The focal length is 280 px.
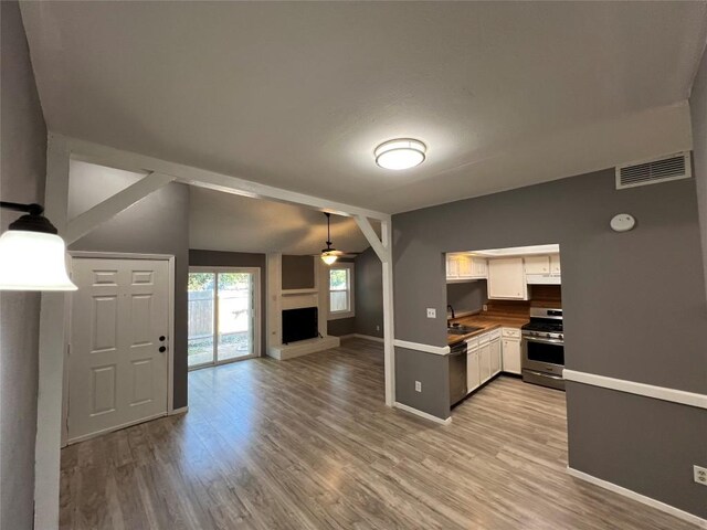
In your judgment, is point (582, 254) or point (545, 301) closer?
point (582, 254)

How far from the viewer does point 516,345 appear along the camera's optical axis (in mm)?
4664

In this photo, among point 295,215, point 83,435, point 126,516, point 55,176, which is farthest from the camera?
point 295,215

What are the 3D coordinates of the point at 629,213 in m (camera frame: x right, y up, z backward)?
(2.09, 0.39, -2.15)

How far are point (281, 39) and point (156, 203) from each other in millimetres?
3319

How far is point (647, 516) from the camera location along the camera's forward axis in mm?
1973

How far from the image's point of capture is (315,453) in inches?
109

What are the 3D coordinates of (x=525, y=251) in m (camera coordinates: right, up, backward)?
(2.61, 0.21, -4.30)

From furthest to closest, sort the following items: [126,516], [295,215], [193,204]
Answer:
[295,215]
[193,204]
[126,516]

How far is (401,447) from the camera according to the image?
111 inches

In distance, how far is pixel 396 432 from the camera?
3109 mm

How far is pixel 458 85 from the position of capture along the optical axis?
1240 millimetres

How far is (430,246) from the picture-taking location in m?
3.41

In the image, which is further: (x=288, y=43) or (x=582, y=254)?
(x=582, y=254)

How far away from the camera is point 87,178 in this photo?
9.89 feet

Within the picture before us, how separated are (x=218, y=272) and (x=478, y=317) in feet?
17.2

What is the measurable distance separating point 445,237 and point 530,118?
5.93ft

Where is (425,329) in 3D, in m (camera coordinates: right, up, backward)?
(0.88, -0.79, -3.46)

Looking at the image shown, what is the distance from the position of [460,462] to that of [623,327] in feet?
5.80

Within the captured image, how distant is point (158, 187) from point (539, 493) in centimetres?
364

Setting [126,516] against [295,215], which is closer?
[126,516]

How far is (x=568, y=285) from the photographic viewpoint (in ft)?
8.00

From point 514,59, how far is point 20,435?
2439mm
